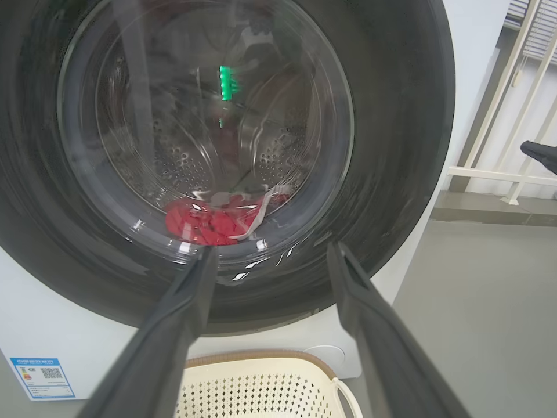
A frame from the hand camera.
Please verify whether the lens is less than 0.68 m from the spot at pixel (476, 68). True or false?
True.
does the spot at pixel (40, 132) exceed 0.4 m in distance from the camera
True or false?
False.
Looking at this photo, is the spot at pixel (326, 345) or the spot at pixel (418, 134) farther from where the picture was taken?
The farther one is the spot at pixel (326, 345).
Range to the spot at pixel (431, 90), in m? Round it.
0.27 m.
